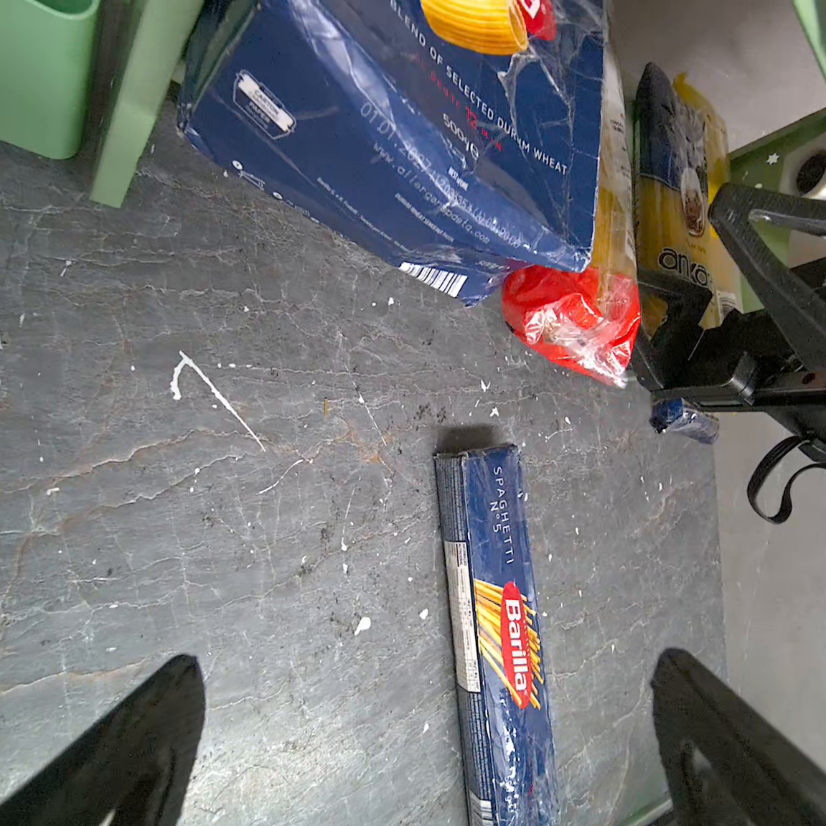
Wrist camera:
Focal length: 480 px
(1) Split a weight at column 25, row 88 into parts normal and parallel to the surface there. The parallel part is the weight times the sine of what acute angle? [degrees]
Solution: 87
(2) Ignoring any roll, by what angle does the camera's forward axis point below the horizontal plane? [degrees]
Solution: 51
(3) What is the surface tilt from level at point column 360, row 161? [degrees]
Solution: 87
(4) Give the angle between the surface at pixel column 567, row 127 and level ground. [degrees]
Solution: 14
